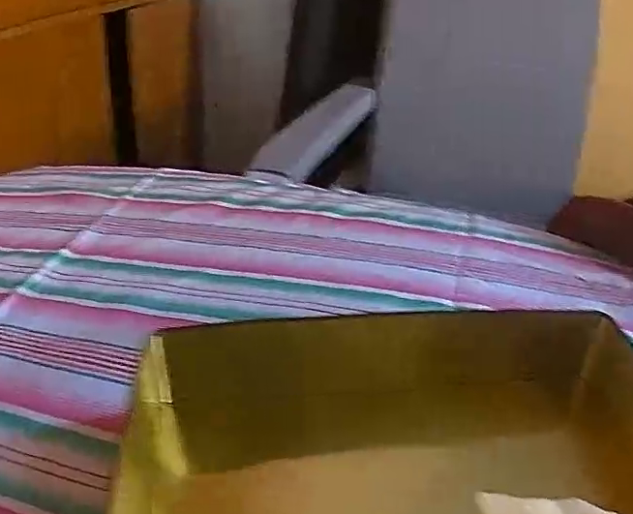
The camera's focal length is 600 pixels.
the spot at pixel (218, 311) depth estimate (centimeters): 41.1
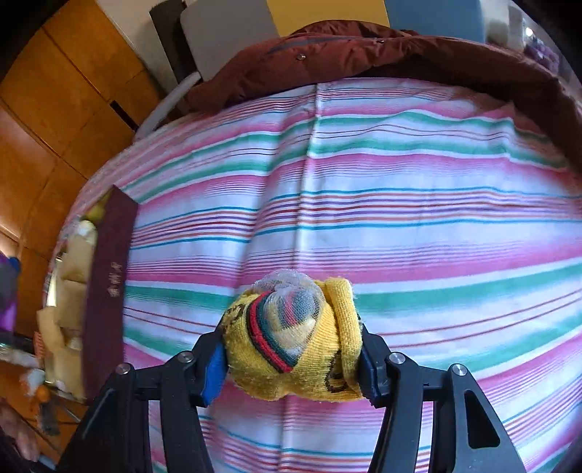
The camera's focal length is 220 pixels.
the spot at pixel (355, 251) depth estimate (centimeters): 14.1
